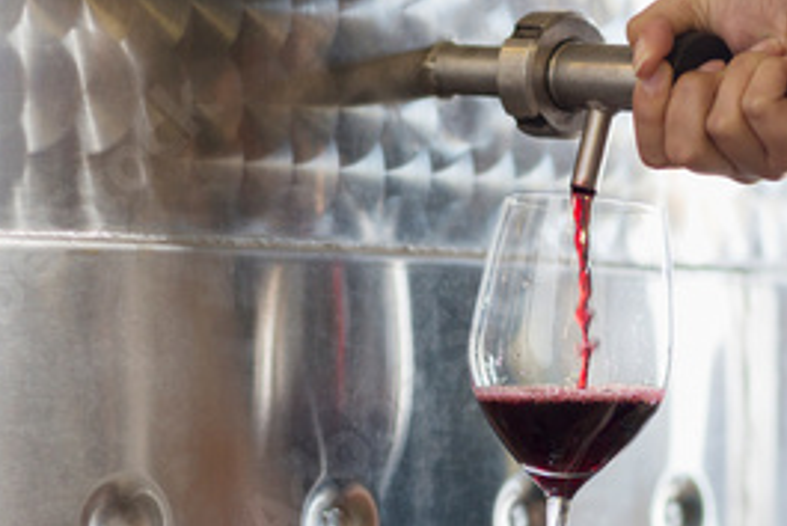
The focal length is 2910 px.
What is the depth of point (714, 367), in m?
1.29
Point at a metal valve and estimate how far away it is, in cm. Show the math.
Pixel: (530, 78)
Edges: (331, 78), (726, 60)
Size in pixels = sqrt((726 - 331)^2 + (78 - 60)^2) = 395 px
True size: about 15.7 cm
Distance = focal length * true size / size in pixels = 2910 * 15.7 / 395 = 115.7 cm
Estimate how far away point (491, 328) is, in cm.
113.2
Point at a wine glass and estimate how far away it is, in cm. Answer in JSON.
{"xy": [565, 375], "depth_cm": 113.4}
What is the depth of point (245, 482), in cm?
112.3
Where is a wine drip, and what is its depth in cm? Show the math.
Pixel: (583, 277)
Edges: (580, 185), (586, 387)
Size in pixels = sqrt((586 - 580)^2 + (387 - 185)^2) = 202 px
True size: about 7.9 cm
Distance = focal length * true size / size in pixels = 2910 * 7.9 / 202 = 113.8 cm
